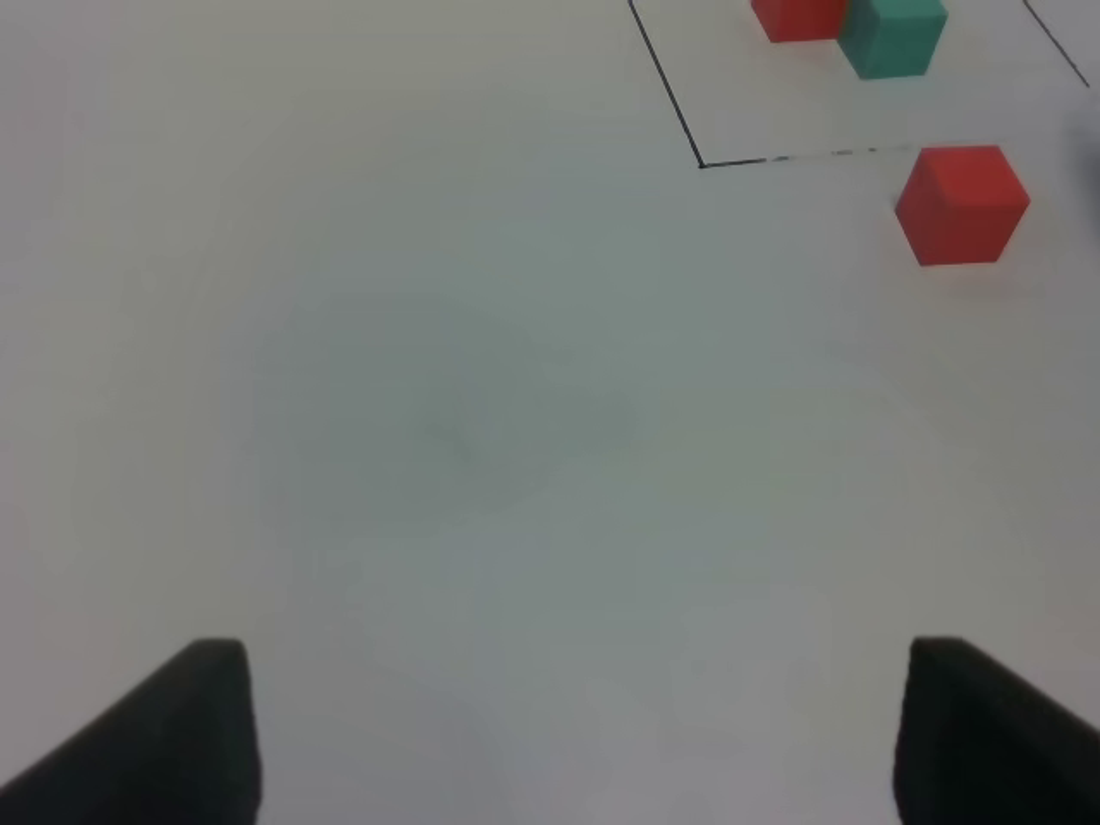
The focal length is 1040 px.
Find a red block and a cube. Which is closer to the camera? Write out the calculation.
Red block: at (965, 201), depth ≈ 47.7 cm
Cube: at (891, 35), depth ≈ 56.5 cm
Depths: 47.7 < 56.5
Answer: red block
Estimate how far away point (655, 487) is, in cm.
42.0
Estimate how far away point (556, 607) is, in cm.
38.8
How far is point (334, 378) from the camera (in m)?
0.45
